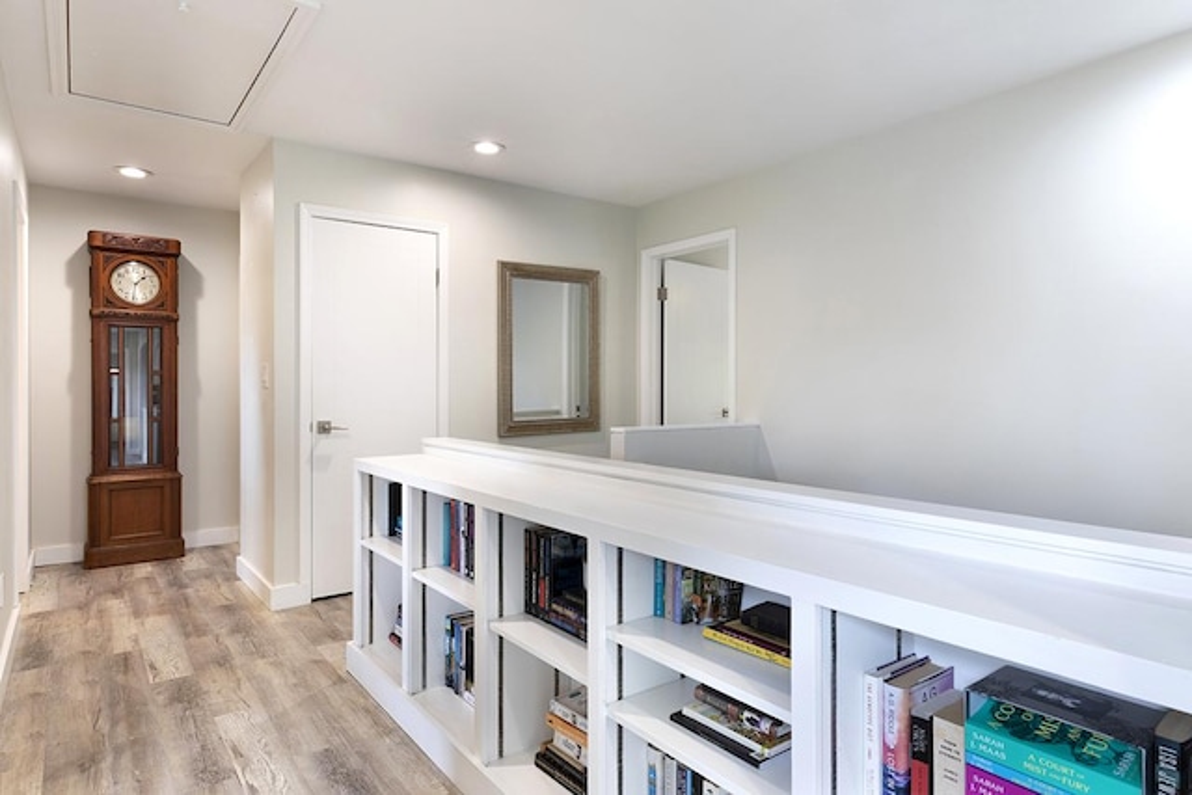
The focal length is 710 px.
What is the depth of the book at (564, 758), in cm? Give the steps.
Endpoints: (535, 758), (585, 758)
Physical size ~ 12.6 cm
Size in the image = 585 - 535 = 50 px
Depth = focal length * physical size / size in the image = 710 * 12.6 / 50 = 178.9 cm
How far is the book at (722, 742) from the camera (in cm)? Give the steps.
Endpoints: (671, 714), (785, 752)
Physical size ~ 22.5 cm
Size in the image = sqrt((785 - 671)**2 + (752 - 714)**2) = 120 px
Depth = focal length * physical size / size in the image = 710 * 22.5 / 120 = 133.1 cm
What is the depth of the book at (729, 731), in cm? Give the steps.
Endpoints: (680, 708), (783, 751)
Physical size ~ 20.8 cm
Size in the image = sqrt((783 - 680)**2 + (751 - 708)**2) = 112 px
Depth = focal length * physical size / size in the image = 710 * 20.8 / 112 = 131.9 cm
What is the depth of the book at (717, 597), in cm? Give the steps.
Endpoints: (705, 572), (705, 623)
Physical size ~ 10.8 cm
Size in the image = 623 - 572 = 51 px
Depth = focal length * physical size / size in the image = 710 * 10.8 / 51 = 150.4 cm
